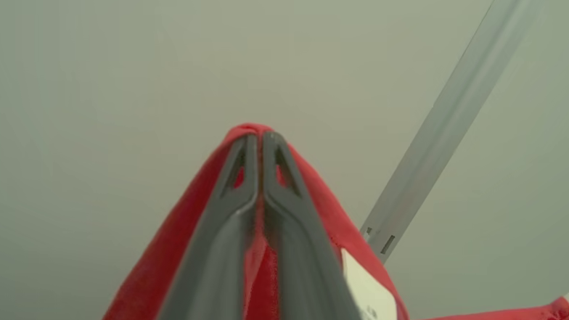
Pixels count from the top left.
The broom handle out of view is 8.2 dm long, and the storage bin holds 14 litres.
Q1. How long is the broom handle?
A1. 8.2 dm

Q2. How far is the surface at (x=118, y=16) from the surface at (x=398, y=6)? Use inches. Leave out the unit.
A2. 14.0

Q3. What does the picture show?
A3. A gripper with grey fingers is in front of red fabric, with a pale flat surface and a slanted grey metal strip behind.

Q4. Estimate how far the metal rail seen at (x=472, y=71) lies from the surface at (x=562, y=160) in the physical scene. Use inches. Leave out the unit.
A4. 9.9

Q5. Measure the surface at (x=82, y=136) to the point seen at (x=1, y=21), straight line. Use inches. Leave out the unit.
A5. 6.2

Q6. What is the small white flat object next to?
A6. It is next to the red fabric, at its right side.

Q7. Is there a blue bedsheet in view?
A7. No, there is no blue bedsheet in view.

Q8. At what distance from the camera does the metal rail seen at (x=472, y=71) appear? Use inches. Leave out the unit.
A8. 21.0

